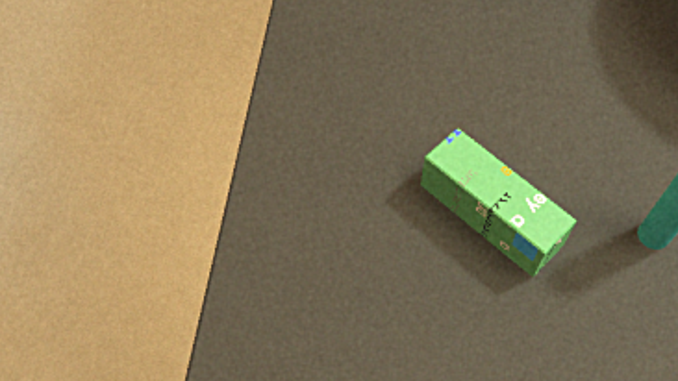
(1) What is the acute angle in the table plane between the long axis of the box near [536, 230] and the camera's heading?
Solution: 42°.
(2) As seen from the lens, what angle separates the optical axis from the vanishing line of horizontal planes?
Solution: 59°.
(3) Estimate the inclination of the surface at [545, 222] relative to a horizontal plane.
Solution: 0°.
